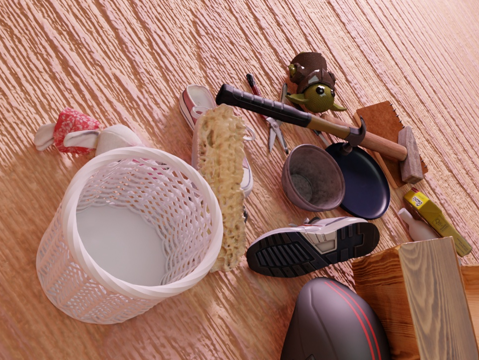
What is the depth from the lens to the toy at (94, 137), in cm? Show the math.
Edge pixels: (35, 133), (144, 145)
Physical size across the line of sight ≈ 16.3 cm
Size in pixels = √((144 - 35)² + (145 - 133)²) = 110 px
Focal length ≈ 460 px
Distance = focal length × physical size / size in pixels = 460 × 16.3 / 110 = 68.2 cm
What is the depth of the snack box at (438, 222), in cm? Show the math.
Edge pixels: (408, 191), (470, 252)
Physical size across the line of sight ≈ 21.4 cm
Size in pixels = √((470 - 408)² + (252 - 191)²) = 87 px
Distance = focal length × physical size / size in pixels = 460 × 21.4 / 87 = 113.1 cm
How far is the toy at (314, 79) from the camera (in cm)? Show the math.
Edge pixels: (317, 52), (317, 113)
Physical size across the line of sight ≈ 14.2 cm
Size in pixels = 113 - 52 = 61 px
Distance = focal length × physical size / size in pixels = 460 × 14.2 / 61 = 107.1 cm
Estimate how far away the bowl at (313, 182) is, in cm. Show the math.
Edge pixels: (312, 144), (312, 211)
Physical size across the line of sight ≈ 13.7 cm
Size in pixels = 211 - 144 = 67 px
Distance = focal length × physical size / size in pixels = 460 × 13.7 / 67 = 94.1 cm
